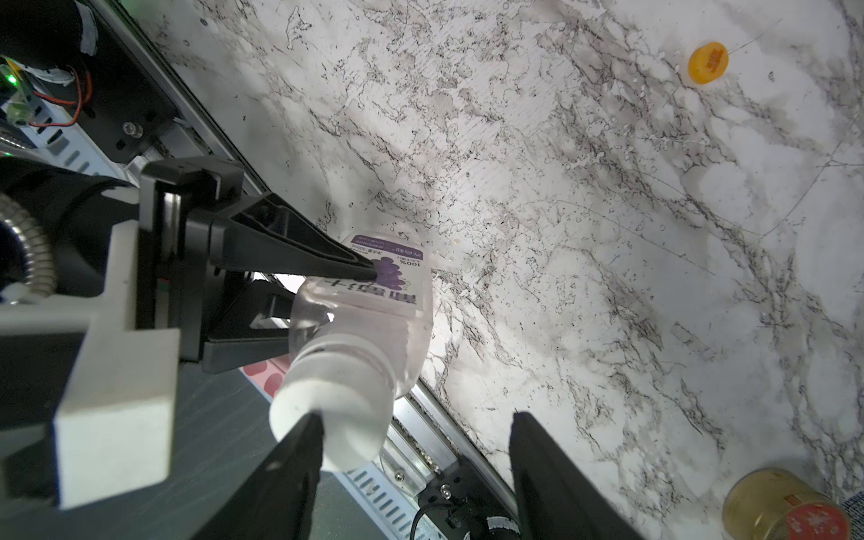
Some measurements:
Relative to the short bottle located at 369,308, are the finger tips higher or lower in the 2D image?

lower

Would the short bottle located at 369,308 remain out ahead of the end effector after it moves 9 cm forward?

no

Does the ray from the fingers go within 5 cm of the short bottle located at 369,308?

yes

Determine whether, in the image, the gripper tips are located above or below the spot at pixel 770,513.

above

